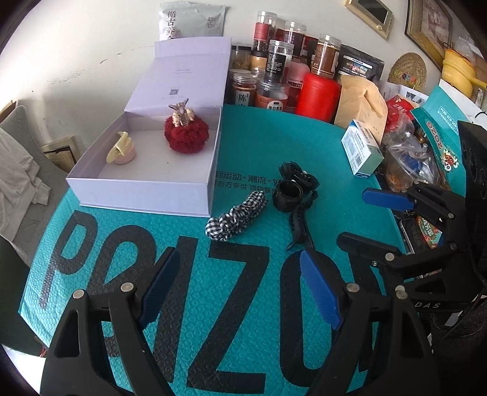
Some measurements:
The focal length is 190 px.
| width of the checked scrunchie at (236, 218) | 32 mm |
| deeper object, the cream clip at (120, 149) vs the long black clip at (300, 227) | The cream clip |
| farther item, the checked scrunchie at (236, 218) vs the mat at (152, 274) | The checked scrunchie |
